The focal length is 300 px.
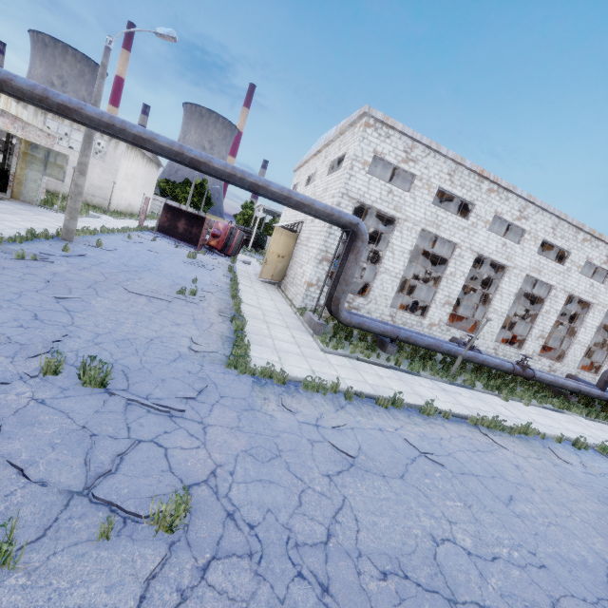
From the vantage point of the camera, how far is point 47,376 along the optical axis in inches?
195

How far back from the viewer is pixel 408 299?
35.8 metres

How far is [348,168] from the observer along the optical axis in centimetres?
1647

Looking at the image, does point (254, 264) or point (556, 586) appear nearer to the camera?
point (556, 586)

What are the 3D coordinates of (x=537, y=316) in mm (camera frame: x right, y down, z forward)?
(17142, 943, 22344)

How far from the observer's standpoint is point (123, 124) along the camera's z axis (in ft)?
33.1

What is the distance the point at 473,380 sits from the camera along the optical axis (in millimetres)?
14672

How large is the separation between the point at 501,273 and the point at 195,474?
2387 centimetres

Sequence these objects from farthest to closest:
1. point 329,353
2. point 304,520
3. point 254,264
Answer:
point 254,264 → point 329,353 → point 304,520

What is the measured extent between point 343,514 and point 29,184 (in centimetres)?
2630

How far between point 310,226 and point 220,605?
1960 centimetres

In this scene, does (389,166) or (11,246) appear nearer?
(11,246)

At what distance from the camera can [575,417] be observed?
15.3 meters

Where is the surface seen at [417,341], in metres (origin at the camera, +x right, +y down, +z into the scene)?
(5.56, 1.84, 14.88)

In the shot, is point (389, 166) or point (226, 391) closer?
point (226, 391)

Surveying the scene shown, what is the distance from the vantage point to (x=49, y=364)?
4.99 metres

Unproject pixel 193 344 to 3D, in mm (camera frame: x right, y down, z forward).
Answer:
(-2901, 1058, 7969)

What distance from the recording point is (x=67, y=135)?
43156mm

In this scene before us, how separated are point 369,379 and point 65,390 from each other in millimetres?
8128

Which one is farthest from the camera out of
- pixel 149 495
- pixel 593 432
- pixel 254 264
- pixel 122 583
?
pixel 254 264

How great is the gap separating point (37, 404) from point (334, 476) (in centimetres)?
459

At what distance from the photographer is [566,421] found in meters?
14.1

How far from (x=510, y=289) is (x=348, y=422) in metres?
19.6
